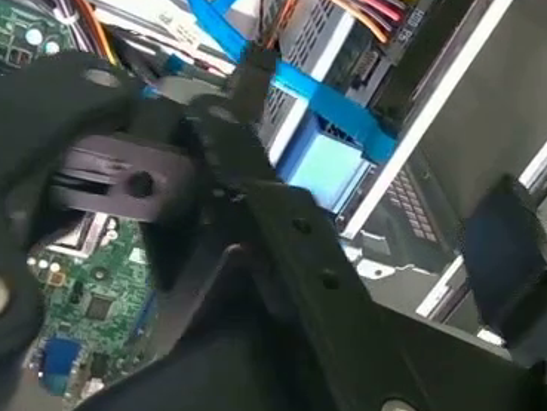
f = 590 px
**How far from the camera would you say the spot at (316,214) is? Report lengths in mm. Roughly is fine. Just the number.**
92

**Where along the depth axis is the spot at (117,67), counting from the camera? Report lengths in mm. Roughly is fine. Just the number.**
108

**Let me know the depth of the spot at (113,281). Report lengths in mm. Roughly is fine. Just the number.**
413

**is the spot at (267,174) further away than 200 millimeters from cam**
No.

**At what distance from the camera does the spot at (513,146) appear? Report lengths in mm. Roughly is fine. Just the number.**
217

